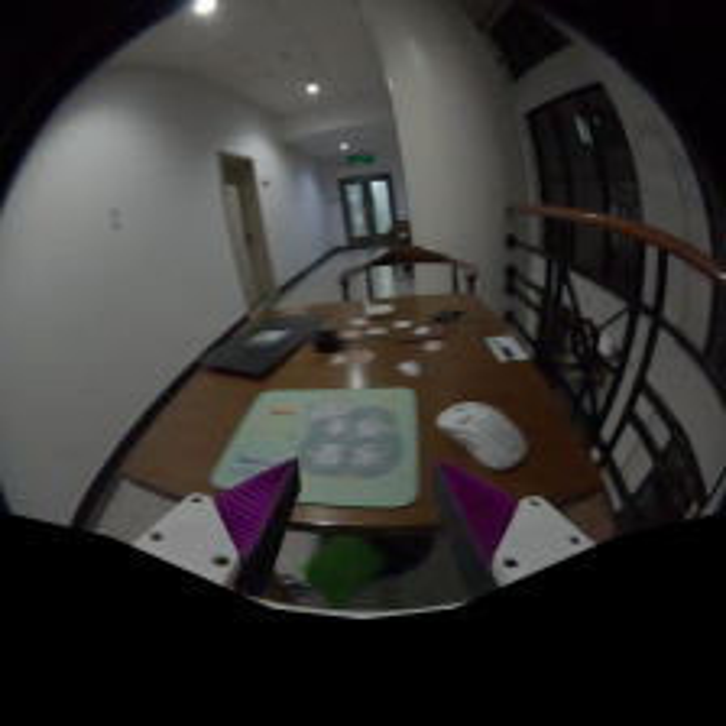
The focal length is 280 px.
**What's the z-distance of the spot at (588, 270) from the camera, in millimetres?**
807 millimetres

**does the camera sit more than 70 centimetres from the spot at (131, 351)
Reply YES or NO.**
YES

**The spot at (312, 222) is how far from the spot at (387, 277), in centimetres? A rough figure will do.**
234 centimetres

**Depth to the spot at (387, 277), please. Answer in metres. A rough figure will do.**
4.52 metres

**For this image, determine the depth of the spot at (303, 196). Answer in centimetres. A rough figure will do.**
477 centimetres

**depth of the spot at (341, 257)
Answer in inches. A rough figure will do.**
255 inches

